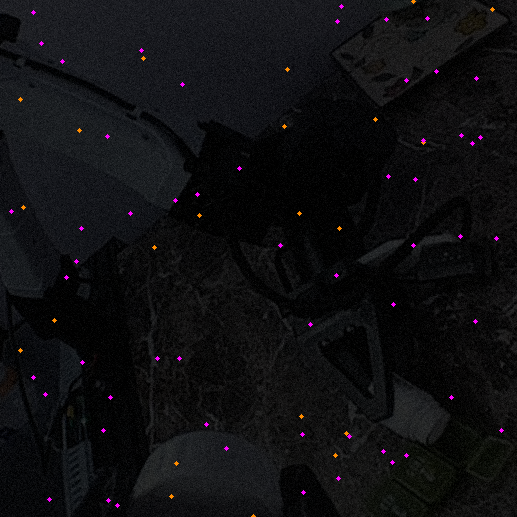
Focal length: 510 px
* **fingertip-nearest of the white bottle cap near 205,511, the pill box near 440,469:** The white bottle cap.
